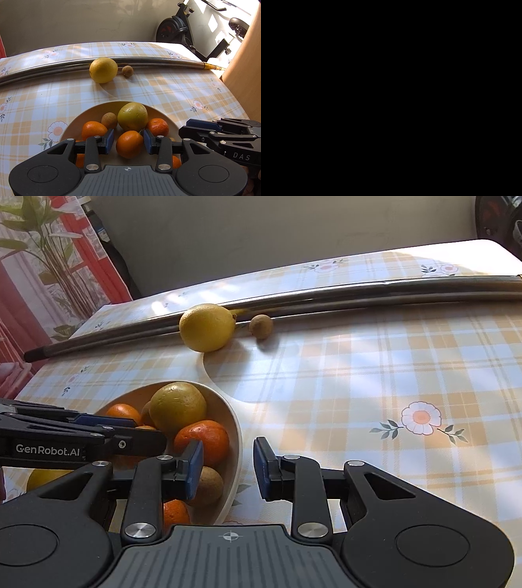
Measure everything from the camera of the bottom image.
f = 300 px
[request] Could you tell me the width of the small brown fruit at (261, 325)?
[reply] 2.7 cm
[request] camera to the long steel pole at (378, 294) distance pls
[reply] 27.4 cm
